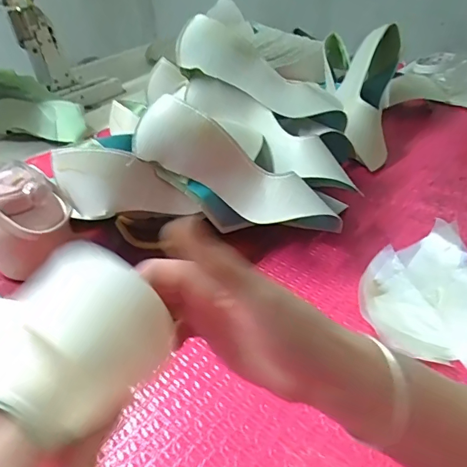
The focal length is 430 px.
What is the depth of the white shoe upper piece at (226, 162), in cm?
50.5
